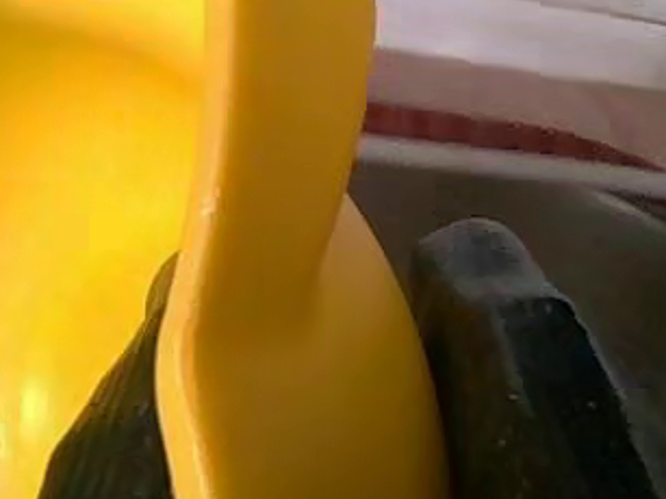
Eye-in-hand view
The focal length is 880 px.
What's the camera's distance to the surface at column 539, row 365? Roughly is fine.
Approximately 68 mm.
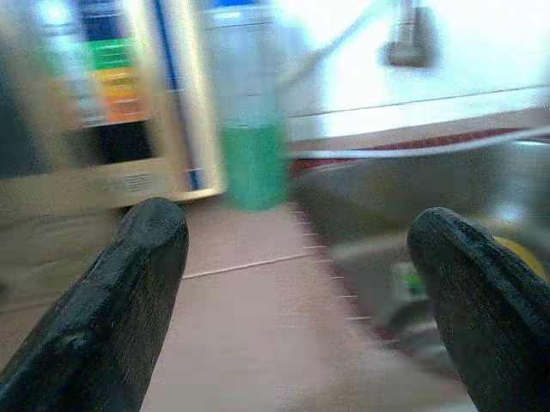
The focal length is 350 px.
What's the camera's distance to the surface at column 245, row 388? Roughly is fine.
Approximately 177 mm.
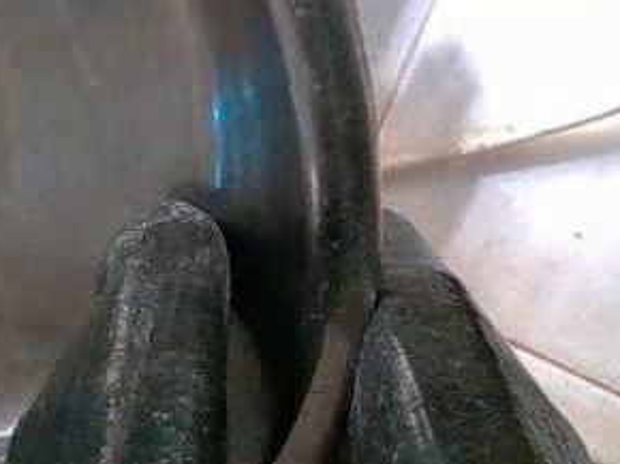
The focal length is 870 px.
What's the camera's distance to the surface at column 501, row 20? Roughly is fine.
Approximately 432 mm.
